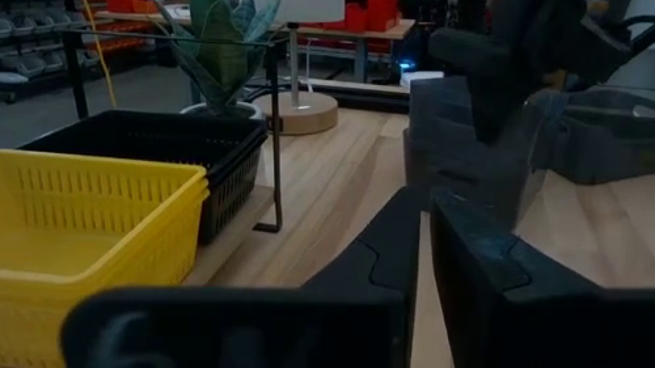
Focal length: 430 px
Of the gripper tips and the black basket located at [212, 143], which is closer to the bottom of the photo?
The gripper tips are nearer the bottom of the photo than the black basket located at [212, 143].
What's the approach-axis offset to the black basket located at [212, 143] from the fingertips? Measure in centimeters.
26.5 cm in the pointing direction.
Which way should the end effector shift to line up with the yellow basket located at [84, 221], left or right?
Left, judging by the image.
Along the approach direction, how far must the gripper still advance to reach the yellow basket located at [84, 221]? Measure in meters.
Estimated 0.152 m.
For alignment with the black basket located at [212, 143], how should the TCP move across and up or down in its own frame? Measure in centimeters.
It's 17.5 cm left and 8.2 cm down.
